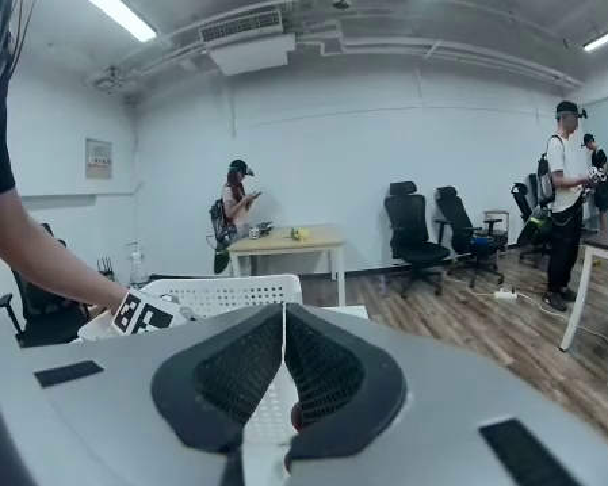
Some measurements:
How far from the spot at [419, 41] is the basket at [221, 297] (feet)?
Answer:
9.5
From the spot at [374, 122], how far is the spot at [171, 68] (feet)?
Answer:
10.1
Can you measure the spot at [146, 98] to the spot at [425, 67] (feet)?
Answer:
14.2
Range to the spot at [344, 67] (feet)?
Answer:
6.8
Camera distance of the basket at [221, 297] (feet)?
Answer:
1.5
